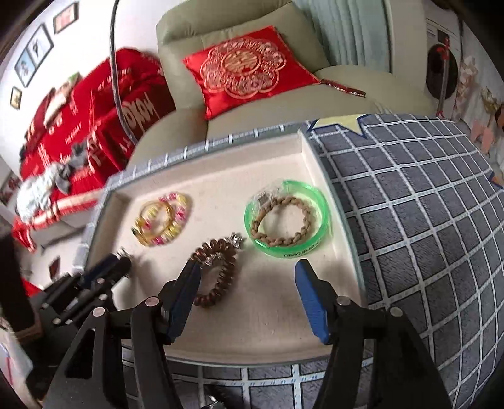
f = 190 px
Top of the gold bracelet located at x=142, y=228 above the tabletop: 0.9 in
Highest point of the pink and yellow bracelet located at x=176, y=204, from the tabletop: 0.8 in
